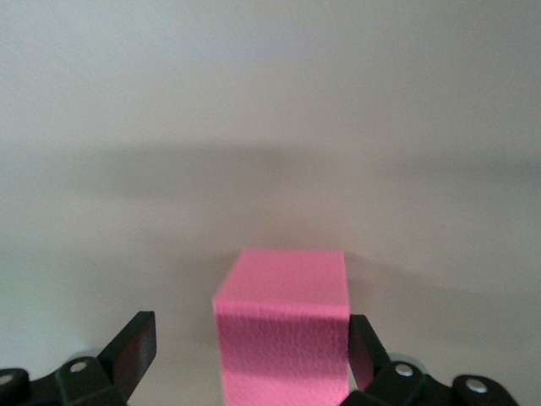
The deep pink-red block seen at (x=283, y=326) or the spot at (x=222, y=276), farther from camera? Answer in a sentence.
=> Between the deep pink-red block seen at (x=283, y=326) and the spot at (x=222, y=276), the object deeper in the scene is the spot at (x=222, y=276).
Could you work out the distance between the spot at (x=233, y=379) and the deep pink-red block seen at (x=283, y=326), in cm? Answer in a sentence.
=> The direct distance between the spot at (x=233, y=379) and the deep pink-red block seen at (x=283, y=326) works out to 4.1 centimetres.
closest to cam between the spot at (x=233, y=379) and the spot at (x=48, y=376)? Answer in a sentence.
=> Of the spot at (x=233, y=379) and the spot at (x=48, y=376), the lower depth value goes to the spot at (x=48, y=376).
